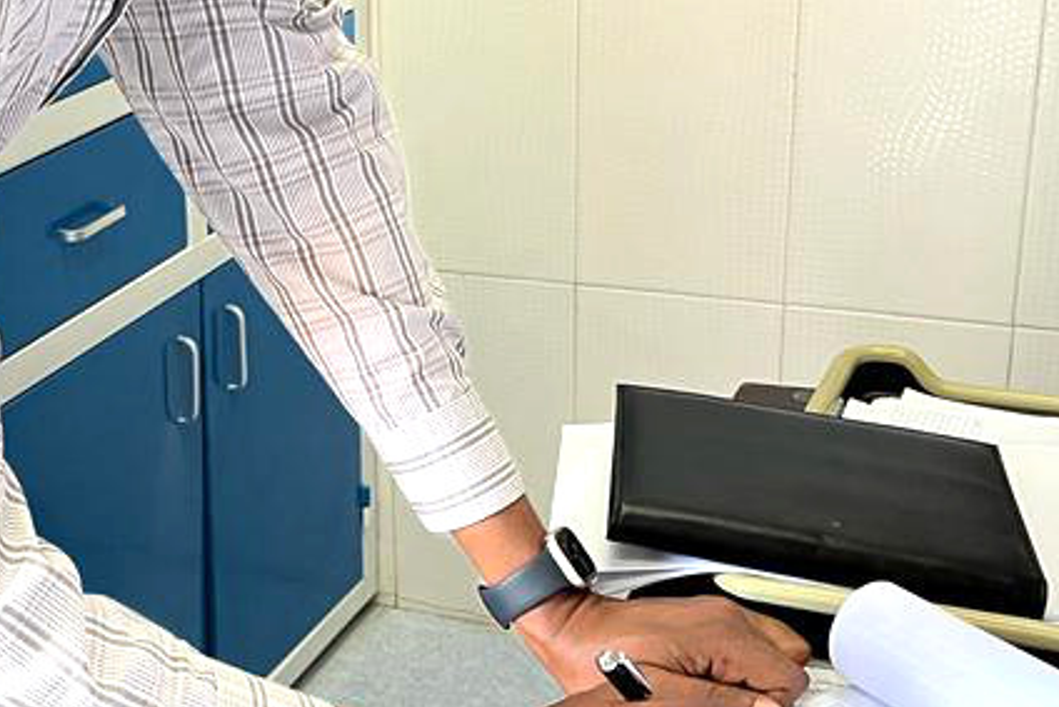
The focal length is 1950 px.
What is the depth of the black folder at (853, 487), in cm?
106.2
